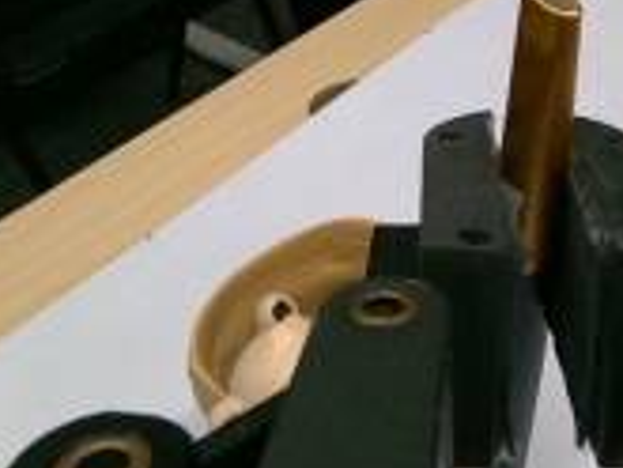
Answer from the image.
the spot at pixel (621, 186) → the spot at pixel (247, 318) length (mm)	179
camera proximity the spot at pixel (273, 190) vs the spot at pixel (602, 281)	spot at pixel (602, 281)
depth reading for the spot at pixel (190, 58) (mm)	1788
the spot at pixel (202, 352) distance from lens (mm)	236
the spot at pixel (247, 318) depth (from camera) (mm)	257
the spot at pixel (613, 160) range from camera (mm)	95
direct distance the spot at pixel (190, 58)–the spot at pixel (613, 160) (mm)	1755
